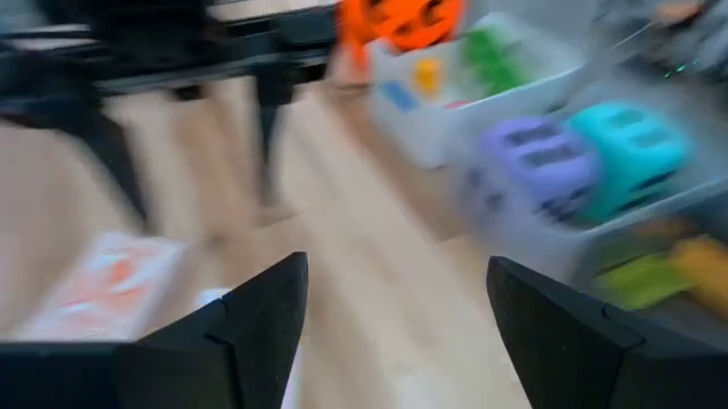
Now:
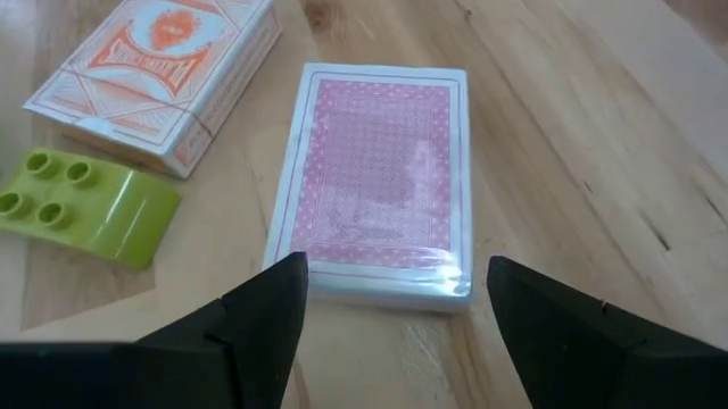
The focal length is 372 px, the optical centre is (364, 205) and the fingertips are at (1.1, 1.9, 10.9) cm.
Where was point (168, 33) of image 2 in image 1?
[115, 277]
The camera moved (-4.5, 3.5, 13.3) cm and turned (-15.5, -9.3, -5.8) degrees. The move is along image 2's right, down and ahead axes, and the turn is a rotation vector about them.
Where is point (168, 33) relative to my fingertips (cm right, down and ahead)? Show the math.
In image 1: (115, 277)
Lens distortion: small
With the camera's turn undone = (115, 277) rotated by (15.5, 9.3, 5.8) degrees = (195, 153)
Parallax in y = 153 − 33 = 120 px
Pixels from centre = 153 − 205 = -52 px
Depth = (focal length × move down − pixels from centre × move ahead) ÷ parallax = (372 × 3.5 − (-52) × 13.3) ÷ 120 = (1302 − (-691.6)) ÷ 120 = 1993.6 ÷ 120 = 16.6 cm
Right of the camera = (x − centre x) × depth ÷ focal length = (168 − 364) × 16.6 ÷ 372 = -8.7 cm
Down from the camera = (y − centre y) × depth ÷ focal length = (33 − 205) × 16.6 ÷ 372 = -7.7 cm
Offset = (right, down, depth) − fingertips = (-8.7, -7.7, 16.6) − (1.1, 1.9, 10.9) = (-9.8, -9.6, 5.7) cm
Is that point where the fingertips would close? no
